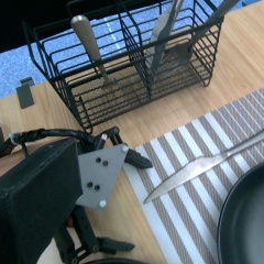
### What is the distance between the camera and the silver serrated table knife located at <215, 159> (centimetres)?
30.9 centimeters

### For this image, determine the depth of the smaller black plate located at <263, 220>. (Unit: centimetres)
25.9 centimeters

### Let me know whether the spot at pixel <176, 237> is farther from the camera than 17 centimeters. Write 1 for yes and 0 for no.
1

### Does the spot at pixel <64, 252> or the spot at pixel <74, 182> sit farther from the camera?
The spot at pixel <64, 252>

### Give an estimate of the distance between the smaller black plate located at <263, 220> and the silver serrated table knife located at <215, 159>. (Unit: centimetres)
9.3 centimeters

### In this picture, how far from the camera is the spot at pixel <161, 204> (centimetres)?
29.9 centimeters

